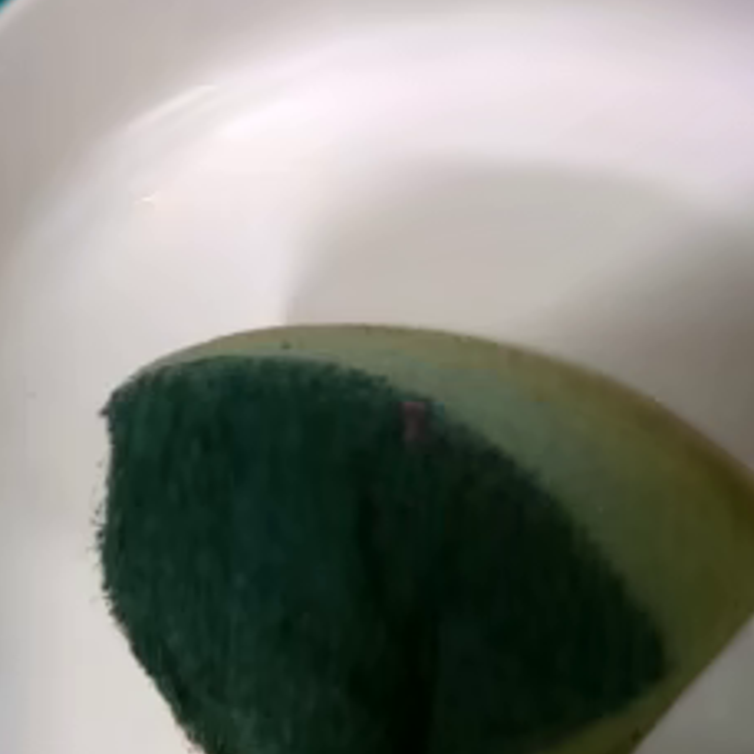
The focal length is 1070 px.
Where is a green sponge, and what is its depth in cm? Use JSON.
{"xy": [446, 554], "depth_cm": 9.4}
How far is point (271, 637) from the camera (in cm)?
9.7
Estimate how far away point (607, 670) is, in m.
0.09
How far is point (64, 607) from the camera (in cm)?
13.5
